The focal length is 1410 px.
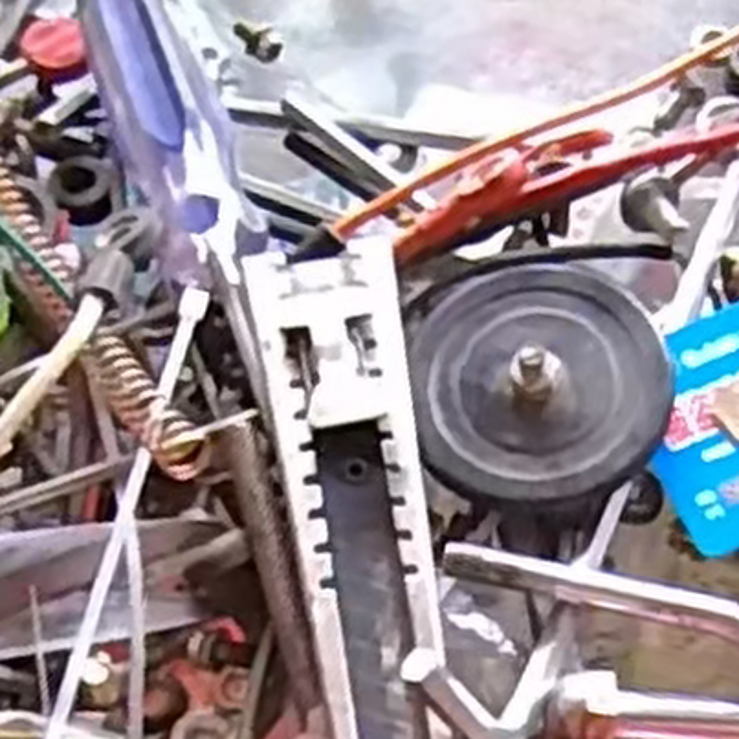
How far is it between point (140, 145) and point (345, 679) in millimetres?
139

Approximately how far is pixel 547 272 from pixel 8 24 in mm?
178

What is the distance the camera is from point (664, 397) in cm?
29.3

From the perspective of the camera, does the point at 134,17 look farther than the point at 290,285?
Yes

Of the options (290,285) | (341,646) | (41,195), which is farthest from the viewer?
(41,195)

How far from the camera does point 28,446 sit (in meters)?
0.32

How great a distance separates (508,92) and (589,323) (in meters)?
0.10

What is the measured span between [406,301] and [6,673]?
0.11 m

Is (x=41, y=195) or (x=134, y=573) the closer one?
(x=134, y=573)

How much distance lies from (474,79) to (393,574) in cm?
15.8

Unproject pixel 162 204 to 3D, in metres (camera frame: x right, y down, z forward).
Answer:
(-0.046, -0.037, 0.327)

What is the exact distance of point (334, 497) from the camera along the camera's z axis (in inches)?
11.39

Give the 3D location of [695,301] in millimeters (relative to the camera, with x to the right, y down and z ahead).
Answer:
(77, -16, 328)

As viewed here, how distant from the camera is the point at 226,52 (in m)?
0.39

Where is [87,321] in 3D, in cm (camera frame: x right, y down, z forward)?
(-5.9, -1.0, 30.8)

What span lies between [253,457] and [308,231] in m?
0.07

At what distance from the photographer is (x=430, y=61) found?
38.5 cm

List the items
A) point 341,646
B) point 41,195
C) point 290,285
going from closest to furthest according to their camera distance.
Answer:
point 341,646, point 290,285, point 41,195

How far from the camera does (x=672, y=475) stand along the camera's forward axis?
0.29 m

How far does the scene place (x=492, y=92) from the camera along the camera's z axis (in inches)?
14.89

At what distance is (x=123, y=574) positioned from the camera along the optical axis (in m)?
0.30

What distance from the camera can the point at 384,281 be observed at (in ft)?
1.04
